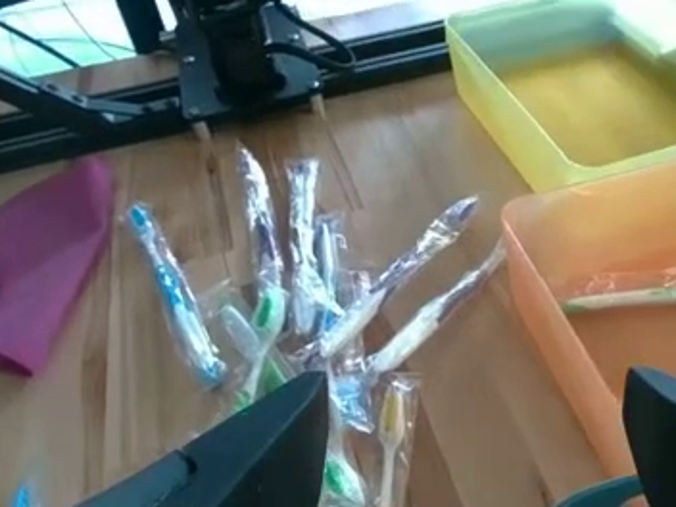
Guess how far the point at <24, 312> is from the lens.
1. 44 centimetres
2. 11 centimetres
3. 21 centimetres
4. 88 centimetres
Answer: 1. 44 centimetres
How far does the camera sit from the point at <450, 356>?
1. 21 centimetres
2. 63 centimetres
3. 12 centimetres
4. 36 centimetres
Answer: 4. 36 centimetres
please estimate depth for the point at <121, 189>
1. 54 centimetres
2. 85 centimetres
Answer: 1. 54 centimetres
